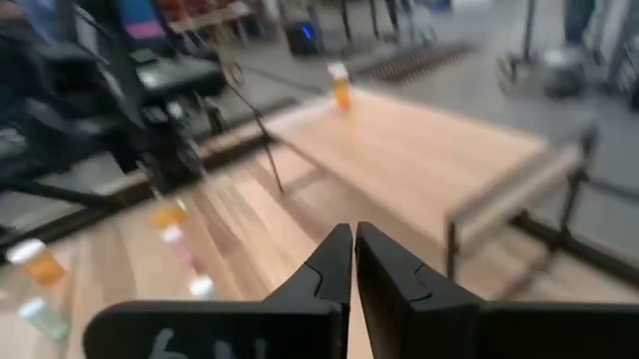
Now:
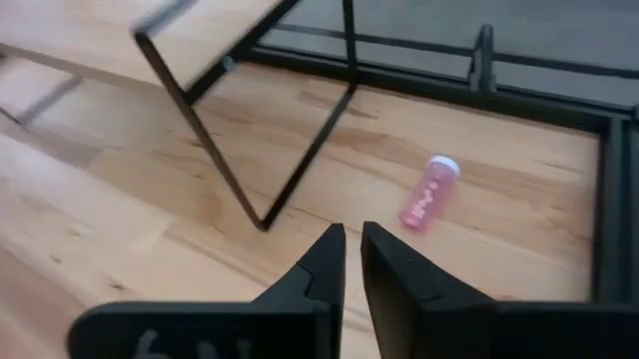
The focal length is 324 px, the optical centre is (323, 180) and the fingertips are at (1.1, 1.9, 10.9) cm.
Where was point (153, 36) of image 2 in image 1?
[458, 224]
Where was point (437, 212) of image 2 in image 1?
out of view
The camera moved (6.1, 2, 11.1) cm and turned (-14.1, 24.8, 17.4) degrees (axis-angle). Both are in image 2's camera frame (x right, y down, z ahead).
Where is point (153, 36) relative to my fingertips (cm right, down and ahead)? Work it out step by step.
Same point in image 1: (458, 224)
Lens distortion: small
Without the rotation = (458, 224) rotated by (14.1, -24.8, -17.4) degrees = (307, 125)
Disparity in x = 307 - 153 = 154 px
Pixels from centre = 307 - 323 = -16 px
Depth = (focal length * move right - pixels from centre * move ahead) / disparity = (324 * 6.1 - (-16) * 11.1) / 154 = (1976.4 - (-177.6)) / 154 = 2154 / 154 = 14.0 cm
Right of the camera: about -7.5 cm
Down from the camera: about -6.3 cm
From the fingertips = (right, down, depth) - fingertips = (-7.5, -6.3, 14.0) - (1.1, 1.9, 10.9) = (-8.6, -8.2, 3.1) cm
If I closed now, would that point be between the fingertips? no
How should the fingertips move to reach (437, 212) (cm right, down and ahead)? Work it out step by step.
Same point in image 1: out of view, so can't triangulate
Depth by eye: about 26.6 cm
Right of the camera = (x - centre x) * depth / focal length = (437 - 323) * 26.6 / 324 = 9.4 cm
Down from the camera = (y - centre y) * depth / focal length = (212 - 180) * 26.6 / 324 = 2.6 cm
From the fingertips = (right, down, depth) - fingertips = (9.4, 2.6, 26.6) - (1.1, 1.9, 10.9) = (8.3, 0.7, 15.7) cm
If I closed now, would that point be between the fingertips? no
